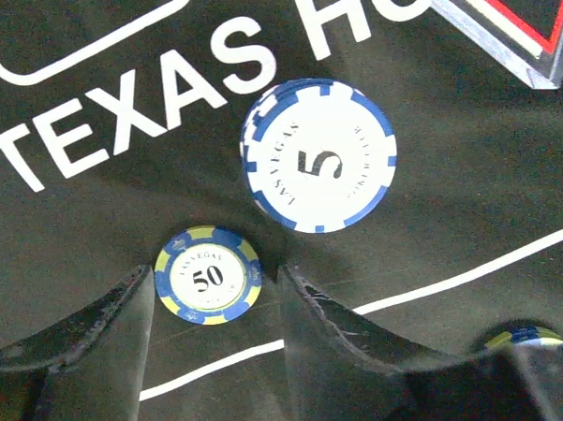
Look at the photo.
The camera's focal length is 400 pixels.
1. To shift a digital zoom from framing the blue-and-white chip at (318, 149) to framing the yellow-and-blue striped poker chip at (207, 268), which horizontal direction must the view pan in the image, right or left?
left
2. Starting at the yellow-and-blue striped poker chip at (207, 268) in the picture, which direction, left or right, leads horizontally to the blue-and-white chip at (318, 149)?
right
